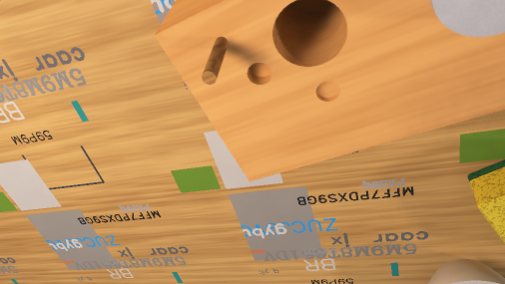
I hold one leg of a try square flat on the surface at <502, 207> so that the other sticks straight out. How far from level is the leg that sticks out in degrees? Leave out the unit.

90

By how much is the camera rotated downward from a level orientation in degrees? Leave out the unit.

51

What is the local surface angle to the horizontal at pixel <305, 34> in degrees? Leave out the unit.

90

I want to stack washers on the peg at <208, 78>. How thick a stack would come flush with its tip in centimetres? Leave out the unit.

3

